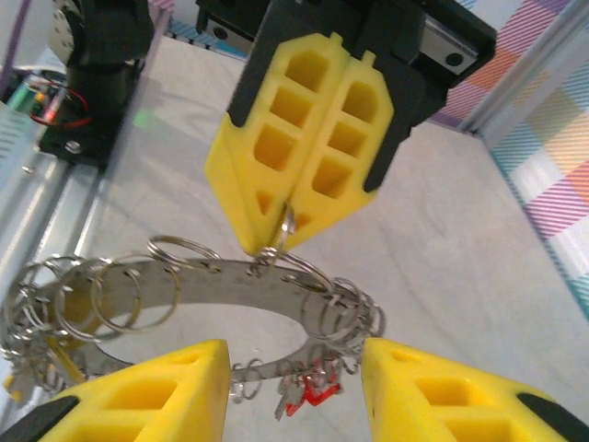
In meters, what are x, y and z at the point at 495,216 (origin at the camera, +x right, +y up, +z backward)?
(0.369, 0.010, -0.645)

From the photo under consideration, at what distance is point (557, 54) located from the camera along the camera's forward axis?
732mm

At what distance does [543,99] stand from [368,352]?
2.882 feet

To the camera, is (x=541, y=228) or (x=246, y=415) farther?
(x=541, y=228)

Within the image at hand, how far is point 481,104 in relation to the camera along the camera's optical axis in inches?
33.44

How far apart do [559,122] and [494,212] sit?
242 mm

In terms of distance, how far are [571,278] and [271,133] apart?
73.3 centimetres

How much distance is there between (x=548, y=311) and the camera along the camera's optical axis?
0.538 metres

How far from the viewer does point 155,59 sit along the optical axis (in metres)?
0.552

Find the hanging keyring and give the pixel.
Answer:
[221, 290]

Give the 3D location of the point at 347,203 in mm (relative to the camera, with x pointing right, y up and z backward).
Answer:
(17, 5, -106)

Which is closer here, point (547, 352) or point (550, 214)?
point (547, 352)

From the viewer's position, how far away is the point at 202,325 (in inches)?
13.15

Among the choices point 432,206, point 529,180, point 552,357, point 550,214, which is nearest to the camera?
point 552,357

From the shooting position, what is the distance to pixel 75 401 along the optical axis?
0.208 ft

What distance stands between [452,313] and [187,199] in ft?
1.177

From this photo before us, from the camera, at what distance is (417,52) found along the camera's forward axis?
107 millimetres

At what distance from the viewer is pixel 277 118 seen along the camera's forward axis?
0.319 feet
